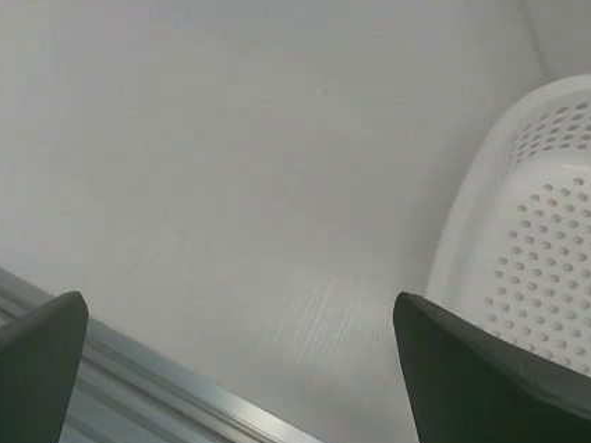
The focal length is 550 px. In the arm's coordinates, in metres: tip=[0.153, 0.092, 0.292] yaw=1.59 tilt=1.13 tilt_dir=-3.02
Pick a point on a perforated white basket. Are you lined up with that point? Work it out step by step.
Perforated white basket: pixel (562, 251)
Going straight down, the gripper lands at: (319, 356)
Error right in the image ≈ 0.179 m
Error up in the image ≈ 0.071 m
Image right, in the arm's axes = (cos(yaw), sin(yaw)) = (cos(1.59), sin(1.59)) = (-0.019, 1.000)
Image up, in the arm's axes = (-sin(yaw), cos(yaw)) = (-1.000, -0.019)
Move = error right × image right + error up × image up = 0.179 × (-0.019, 1.000) + 0.071 × (-1.000, -0.019) = (-0.074, 0.178) m
Target = tip + move = (0.153, 0.092) + (-0.074, 0.178) = (0.079, 0.270) m
Distance to move = √((-0.074)² + 0.178²) = 0.193 m
Lined up (within 0.02 m)? 0.193 ≥ 0.02, so no
